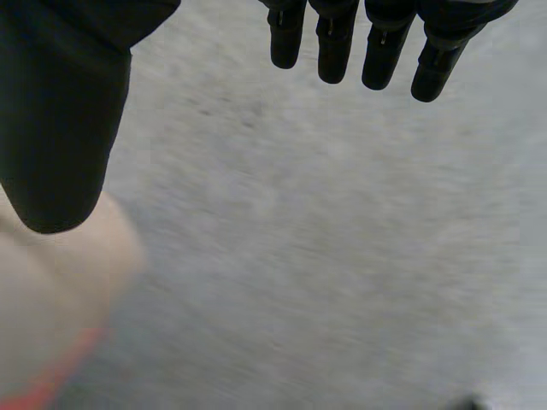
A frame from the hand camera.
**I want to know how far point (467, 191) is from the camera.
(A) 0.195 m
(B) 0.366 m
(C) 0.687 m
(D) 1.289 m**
C

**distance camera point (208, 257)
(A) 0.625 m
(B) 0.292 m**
A

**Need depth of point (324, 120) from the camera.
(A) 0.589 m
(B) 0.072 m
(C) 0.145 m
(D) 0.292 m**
A

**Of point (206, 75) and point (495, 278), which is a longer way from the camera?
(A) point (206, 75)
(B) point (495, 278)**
B

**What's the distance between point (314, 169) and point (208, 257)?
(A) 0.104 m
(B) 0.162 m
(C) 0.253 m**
C

